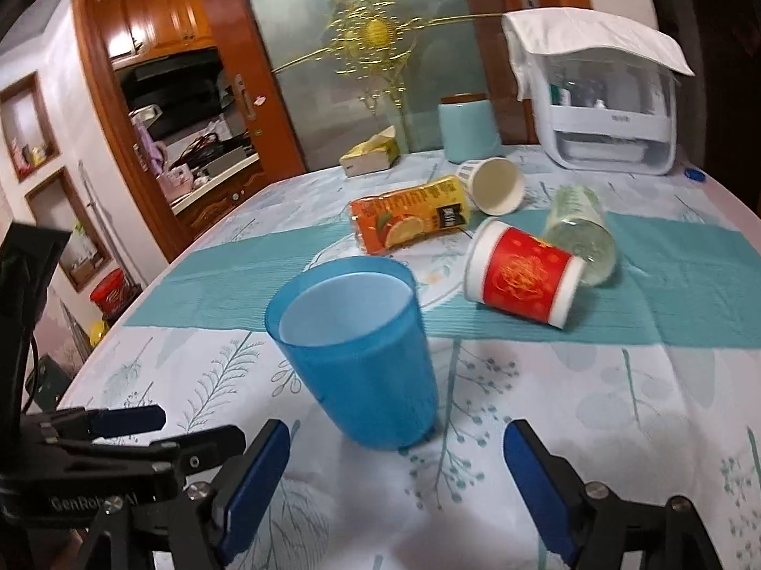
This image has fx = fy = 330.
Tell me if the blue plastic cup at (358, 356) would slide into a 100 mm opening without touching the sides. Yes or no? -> yes
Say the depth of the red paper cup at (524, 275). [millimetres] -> 202 mm
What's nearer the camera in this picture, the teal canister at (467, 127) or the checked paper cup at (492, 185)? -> the checked paper cup
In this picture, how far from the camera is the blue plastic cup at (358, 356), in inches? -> 5 in
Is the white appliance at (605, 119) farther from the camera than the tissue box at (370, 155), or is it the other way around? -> the tissue box
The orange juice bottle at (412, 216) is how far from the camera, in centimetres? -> 33 cm
